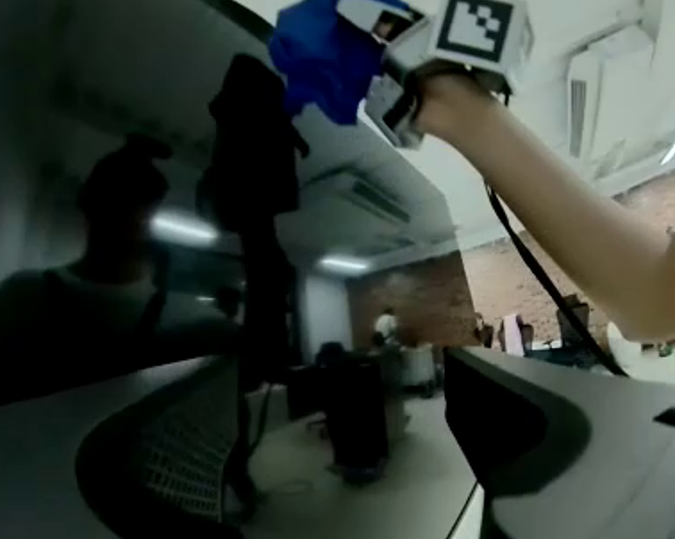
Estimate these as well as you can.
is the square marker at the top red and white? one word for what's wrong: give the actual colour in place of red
Black
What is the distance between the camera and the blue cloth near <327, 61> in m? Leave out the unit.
0.205
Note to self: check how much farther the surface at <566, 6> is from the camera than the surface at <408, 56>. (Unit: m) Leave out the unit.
0.671
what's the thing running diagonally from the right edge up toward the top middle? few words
A person's bare arm
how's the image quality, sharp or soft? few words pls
Soft and somewhat blurry
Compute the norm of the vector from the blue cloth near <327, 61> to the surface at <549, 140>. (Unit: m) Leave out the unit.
3.155
